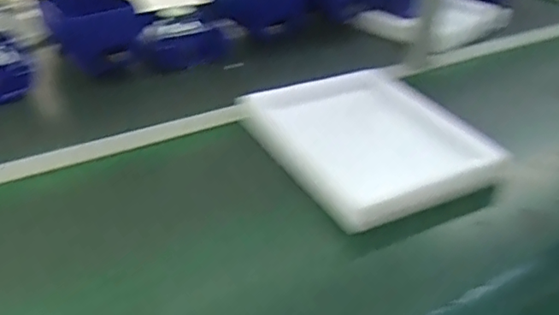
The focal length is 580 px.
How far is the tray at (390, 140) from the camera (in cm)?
94.6
